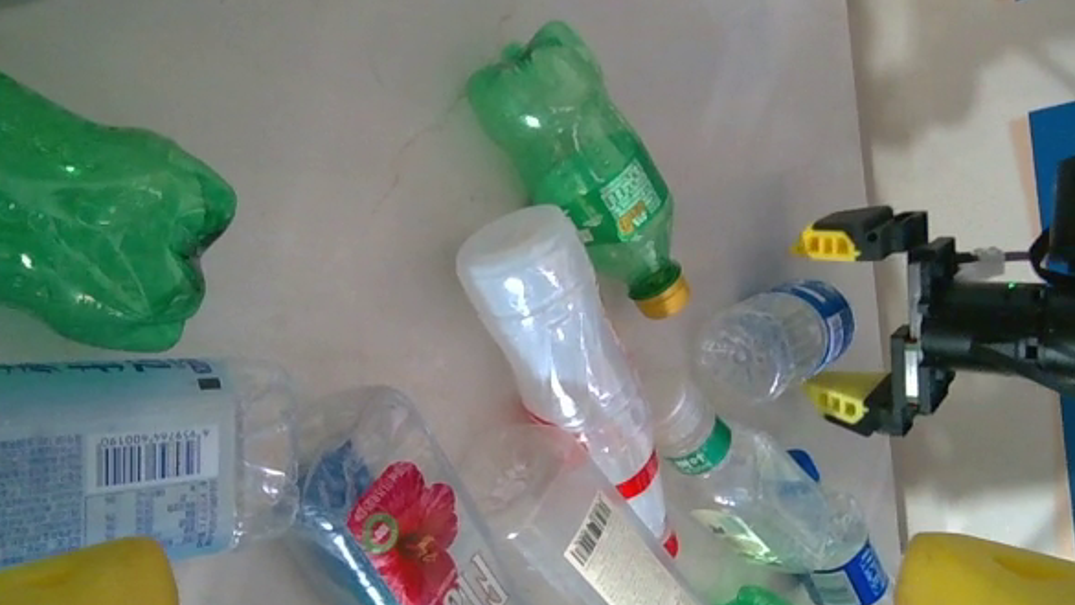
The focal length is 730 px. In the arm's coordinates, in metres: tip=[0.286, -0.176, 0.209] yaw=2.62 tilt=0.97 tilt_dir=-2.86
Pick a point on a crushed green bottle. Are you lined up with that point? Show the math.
Crushed green bottle: pixel (61, 232)
Where the gripper would land, going straight down: (164, 509)
Offset right in the image ≈ -0.031 m
Offset up in the image ≈ 0.068 m
Image right, in the arm's axes = (cos(yaw), sin(yaw)) = (cos(2.62), sin(2.62)) = (-0.867, 0.498)
Image up, in the arm's axes = (-sin(yaw), cos(yaw)) = (-0.498, -0.867)
Move = offset right × image right + offset up × image up = -0.031 × (-0.867, 0.498) + 0.068 × (-0.498, -0.867) = (-0.007, -0.074) m
New position = tip + move = (0.286, -0.176) + (-0.007, -0.074) = (0.279, -0.250) m
Length of the move = √((-0.007)² + (-0.074)²) = 0.074 m
Lined up (within 0.02 m)? 0.074 ≥ 0.02, so no
